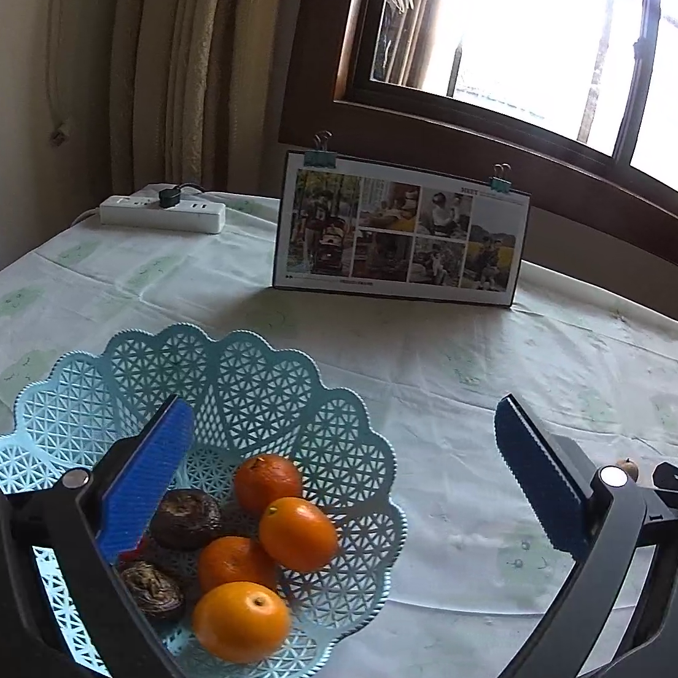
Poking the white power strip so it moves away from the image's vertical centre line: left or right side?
right
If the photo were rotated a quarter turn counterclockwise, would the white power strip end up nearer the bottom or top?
bottom
